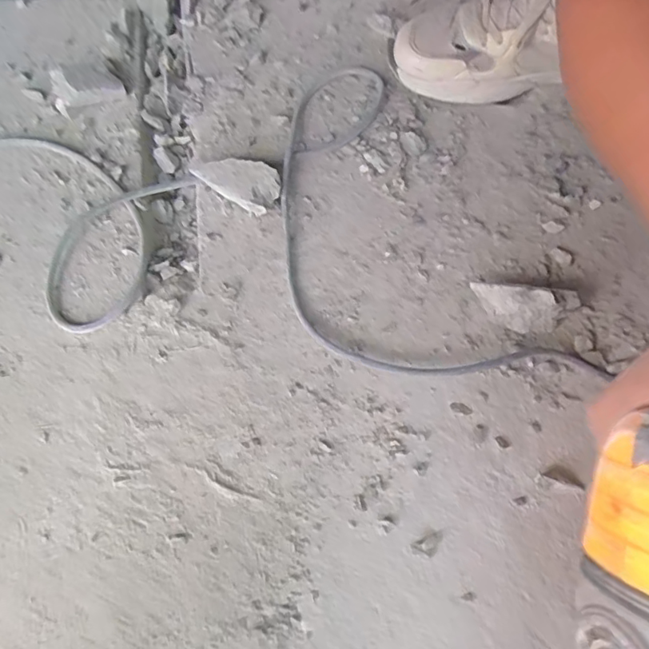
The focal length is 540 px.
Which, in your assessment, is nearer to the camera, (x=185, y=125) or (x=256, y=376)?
(x=256, y=376)

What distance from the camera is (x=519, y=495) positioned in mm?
422

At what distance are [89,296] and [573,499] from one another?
458 millimetres

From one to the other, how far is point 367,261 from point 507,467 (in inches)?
8.59

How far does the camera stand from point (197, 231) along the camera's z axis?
55.2cm

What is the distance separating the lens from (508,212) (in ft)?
1.70

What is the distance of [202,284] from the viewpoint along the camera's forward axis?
20.05 inches

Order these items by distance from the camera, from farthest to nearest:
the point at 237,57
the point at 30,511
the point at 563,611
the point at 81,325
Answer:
the point at 237,57, the point at 81,325, the point at 30,511, the point at 563,611

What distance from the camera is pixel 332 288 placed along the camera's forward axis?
498 millimetres

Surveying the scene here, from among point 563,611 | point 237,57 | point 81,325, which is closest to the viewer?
point 563,611

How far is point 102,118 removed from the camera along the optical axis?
60.5 centimetres

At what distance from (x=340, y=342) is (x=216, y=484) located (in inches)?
6.24

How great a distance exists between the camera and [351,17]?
2.082 feet

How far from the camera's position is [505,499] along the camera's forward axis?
0.42 m

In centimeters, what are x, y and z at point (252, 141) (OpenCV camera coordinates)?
(-7.7, -19.6, 57.2)

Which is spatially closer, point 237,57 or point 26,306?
point 26,306

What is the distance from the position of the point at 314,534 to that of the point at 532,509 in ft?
0.56

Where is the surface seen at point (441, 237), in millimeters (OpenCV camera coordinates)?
(112, -83, 511)

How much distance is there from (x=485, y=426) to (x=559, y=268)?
166mm

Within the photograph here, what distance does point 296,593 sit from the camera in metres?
0.40

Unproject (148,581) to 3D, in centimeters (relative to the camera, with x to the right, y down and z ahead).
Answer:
(-13.5, 19.7, 41.0)

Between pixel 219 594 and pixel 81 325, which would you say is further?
pixel 81 325

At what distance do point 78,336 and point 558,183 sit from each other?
481 millimetres
